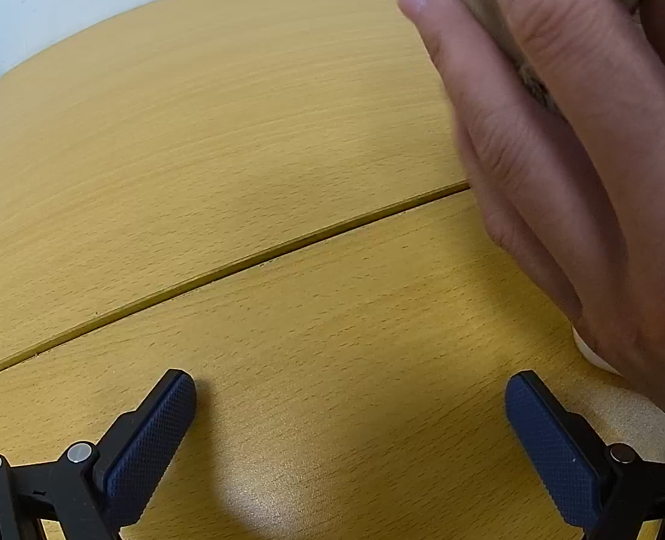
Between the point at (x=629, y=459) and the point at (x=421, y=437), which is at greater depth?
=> the point at (x=421, y=437)
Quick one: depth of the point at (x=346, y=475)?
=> 10.2 cm
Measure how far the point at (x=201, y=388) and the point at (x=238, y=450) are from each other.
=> 2.5 cm
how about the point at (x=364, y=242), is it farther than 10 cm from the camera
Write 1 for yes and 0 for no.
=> 1
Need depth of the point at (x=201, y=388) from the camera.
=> 11.8 cm
